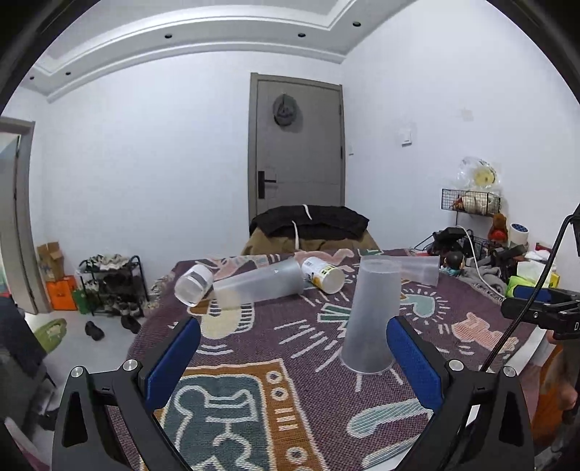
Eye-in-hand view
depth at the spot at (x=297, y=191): 191.2 centimeters.
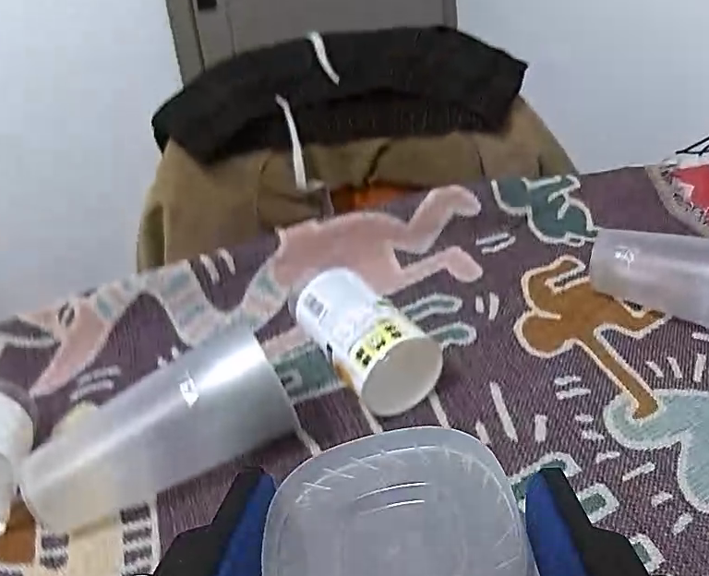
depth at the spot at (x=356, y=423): 38.3 centimeters.
